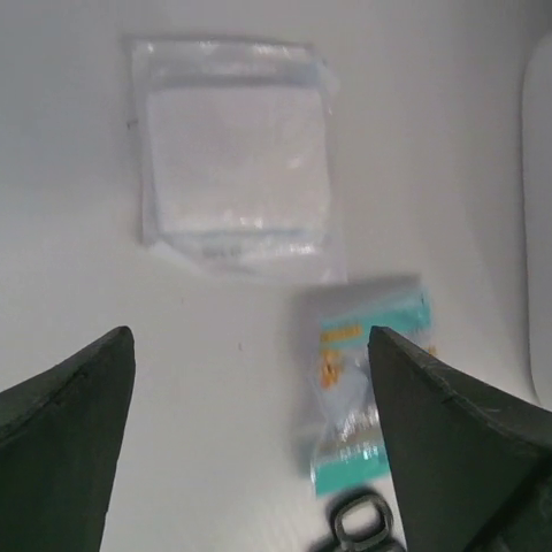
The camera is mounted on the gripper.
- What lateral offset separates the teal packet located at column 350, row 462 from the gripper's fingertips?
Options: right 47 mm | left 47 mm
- right 47 mm
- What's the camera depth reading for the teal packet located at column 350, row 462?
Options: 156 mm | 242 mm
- 242 mm
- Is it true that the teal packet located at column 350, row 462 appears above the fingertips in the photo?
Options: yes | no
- no
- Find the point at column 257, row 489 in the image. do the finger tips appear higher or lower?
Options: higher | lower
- higher
